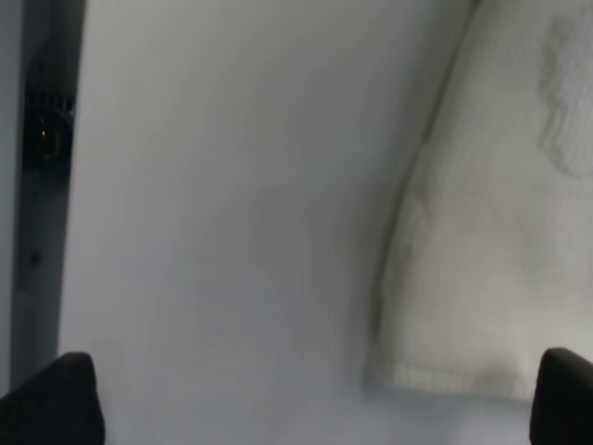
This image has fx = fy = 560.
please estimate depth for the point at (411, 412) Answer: 14.7 cm
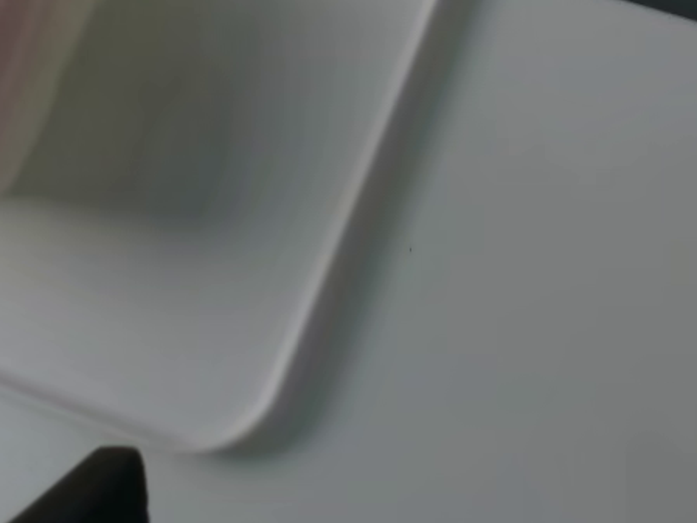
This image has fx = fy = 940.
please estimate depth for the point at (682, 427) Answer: 35.9 cm
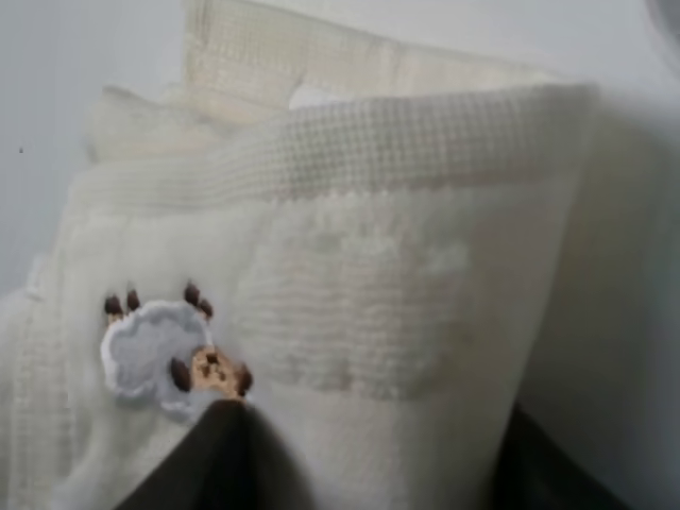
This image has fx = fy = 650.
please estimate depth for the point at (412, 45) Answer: 13.0 cm
